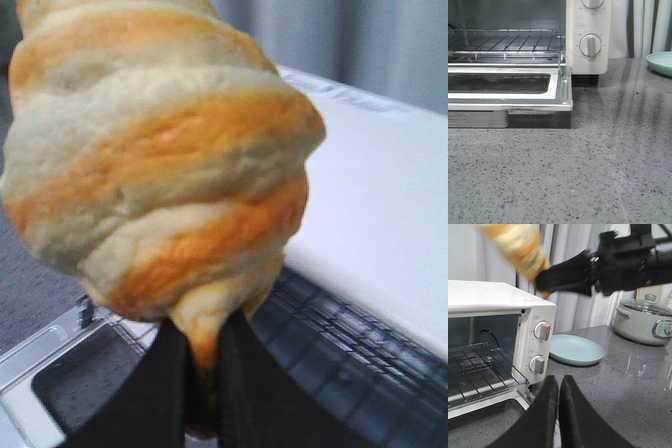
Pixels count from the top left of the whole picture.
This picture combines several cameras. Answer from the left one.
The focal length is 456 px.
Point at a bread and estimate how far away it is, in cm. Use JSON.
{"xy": [158, 178], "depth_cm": 9.1}
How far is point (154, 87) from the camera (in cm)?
9.0
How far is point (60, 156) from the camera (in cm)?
9.2
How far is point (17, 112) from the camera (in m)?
0.10
